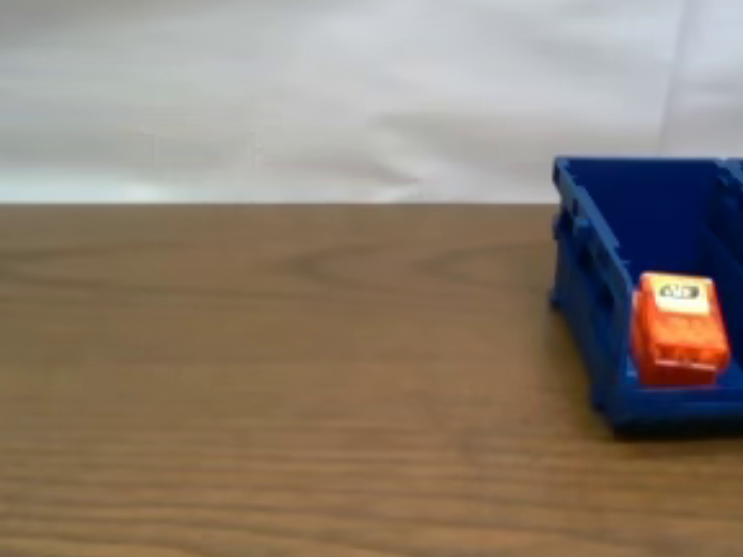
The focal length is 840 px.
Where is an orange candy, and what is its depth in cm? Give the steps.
Position in the image: (682, 344)
Edges: (633, 328), (723, 328)
Size in pixels = 723 - 633 = 90 px
Actual size ≈ 4.1 cm
Distance from the camera = focal length * actual size / size in pixels = 840 * 4.1 / 90 = 38.3 cm
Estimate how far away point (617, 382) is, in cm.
37.0
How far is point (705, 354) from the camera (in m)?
0.379
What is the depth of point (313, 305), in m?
0.484
